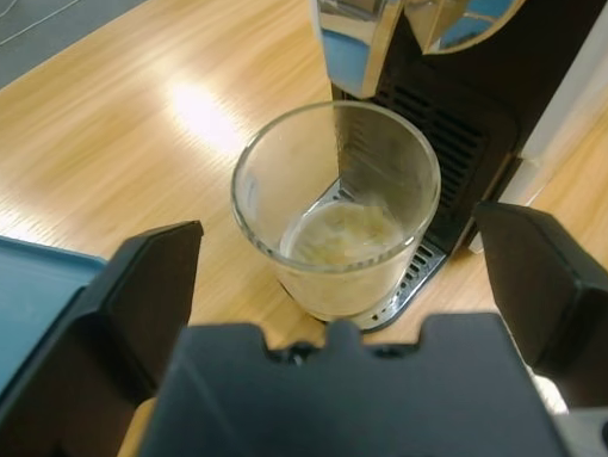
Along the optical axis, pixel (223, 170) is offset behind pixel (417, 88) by 15 cm.
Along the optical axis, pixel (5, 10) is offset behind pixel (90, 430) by 186 cm.
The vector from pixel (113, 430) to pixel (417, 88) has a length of 13 cm.
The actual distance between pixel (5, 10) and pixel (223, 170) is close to 246 cm.
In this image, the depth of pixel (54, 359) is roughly 7 cm.
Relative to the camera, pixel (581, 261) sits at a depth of 7 cm.
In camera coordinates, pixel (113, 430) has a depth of 8 cm.
